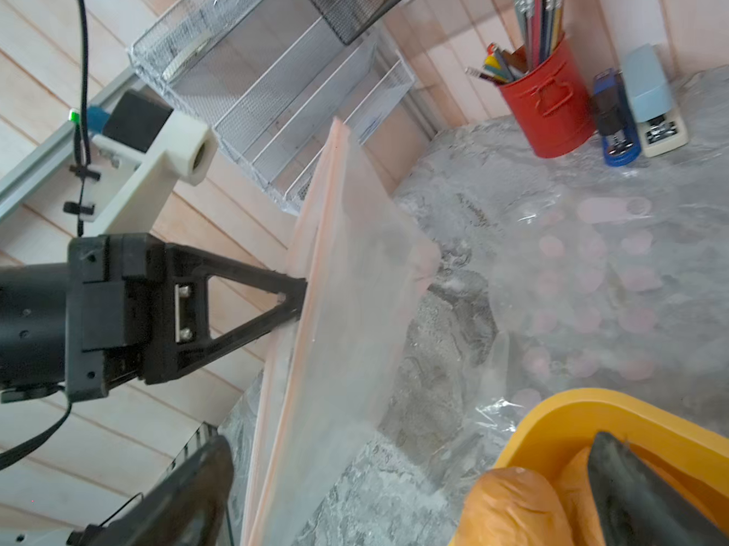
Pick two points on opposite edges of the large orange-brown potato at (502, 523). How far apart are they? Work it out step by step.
True size ≈ 5.4 cm
Opposite edges: (459, 523), (568, 523)
Size in pixels = 568 - 459 = 109 px
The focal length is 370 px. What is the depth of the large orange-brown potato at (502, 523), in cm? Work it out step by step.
Distance from the camera = focal length · true size / size in pixels = 370 · 5.4 / 109 = 18.3 cm
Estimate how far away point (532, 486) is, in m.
0.19
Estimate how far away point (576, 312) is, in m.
0.33
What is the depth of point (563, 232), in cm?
40.4
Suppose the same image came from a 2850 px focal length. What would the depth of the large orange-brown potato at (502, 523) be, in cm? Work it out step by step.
Distance from the camera = focal length · true size / size in pixels = 2850 · 5.4 / 109 = 141.2 cm
